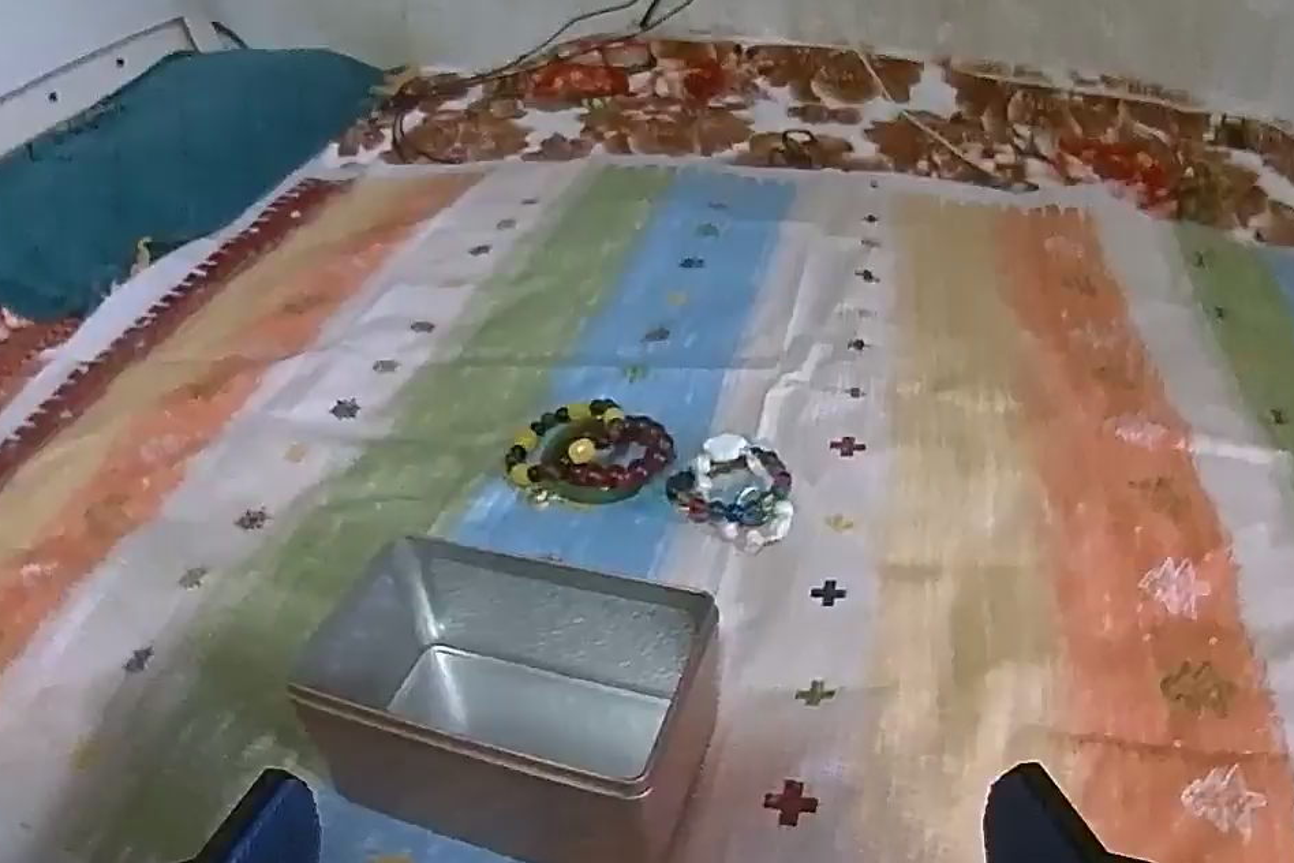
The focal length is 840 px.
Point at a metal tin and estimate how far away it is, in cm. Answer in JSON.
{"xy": [519, 706], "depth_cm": 35.2}
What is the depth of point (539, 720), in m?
0.346
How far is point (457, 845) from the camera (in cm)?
30.3
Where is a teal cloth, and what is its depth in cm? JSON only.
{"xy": [163, 163], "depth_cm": 77.1}
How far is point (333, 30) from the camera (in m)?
1.066
